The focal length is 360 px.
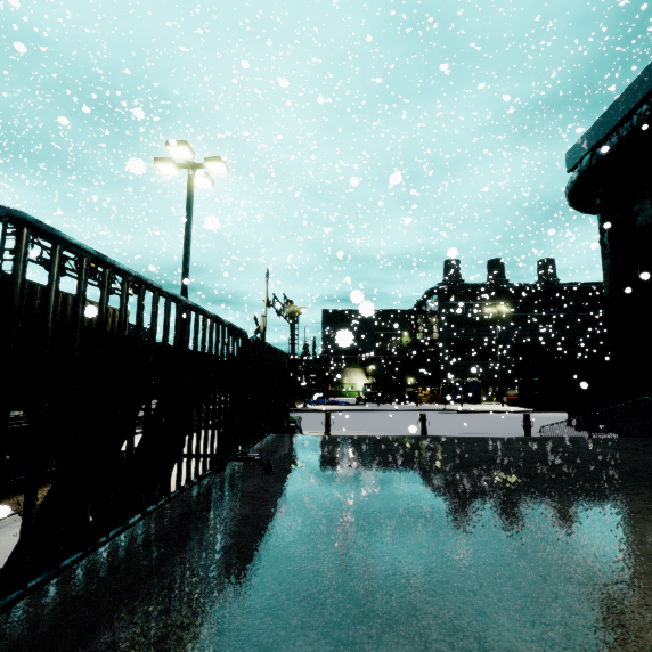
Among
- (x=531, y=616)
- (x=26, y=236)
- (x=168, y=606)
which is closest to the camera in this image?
(x=26, y=236)

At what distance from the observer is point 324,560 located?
4.13ft

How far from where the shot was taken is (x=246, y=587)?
1.09 meters

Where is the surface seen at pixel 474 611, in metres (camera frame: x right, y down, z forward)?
(0.41, 0.78, 0.96)

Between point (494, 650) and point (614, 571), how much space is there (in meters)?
0.67

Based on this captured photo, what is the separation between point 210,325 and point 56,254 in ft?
3.41

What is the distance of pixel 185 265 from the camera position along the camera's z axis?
41.7ft

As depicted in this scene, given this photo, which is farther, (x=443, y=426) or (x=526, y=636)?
(x=443, y=426)

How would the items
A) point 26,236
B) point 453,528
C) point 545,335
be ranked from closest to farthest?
point 26,236
point 453,528
point 545,335

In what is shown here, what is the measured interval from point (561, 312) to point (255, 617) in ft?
174

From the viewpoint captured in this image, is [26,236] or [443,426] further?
[443,426]

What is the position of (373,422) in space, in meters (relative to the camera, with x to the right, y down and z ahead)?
(3.02, 6.13, 22.65)

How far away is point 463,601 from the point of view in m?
1.00

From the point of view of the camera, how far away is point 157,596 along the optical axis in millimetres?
1053

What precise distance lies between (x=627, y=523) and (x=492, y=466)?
1.15m

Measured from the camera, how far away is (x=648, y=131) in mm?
9099

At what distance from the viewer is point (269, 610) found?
3.21ft

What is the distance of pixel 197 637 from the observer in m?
0.88

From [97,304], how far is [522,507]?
1036 centimetres

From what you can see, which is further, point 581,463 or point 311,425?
point 311,425

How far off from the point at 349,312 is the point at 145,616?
6183 centimetres

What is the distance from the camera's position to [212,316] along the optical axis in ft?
6.32

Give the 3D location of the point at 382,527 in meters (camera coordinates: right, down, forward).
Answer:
(0.25, 0.88, 1.55)
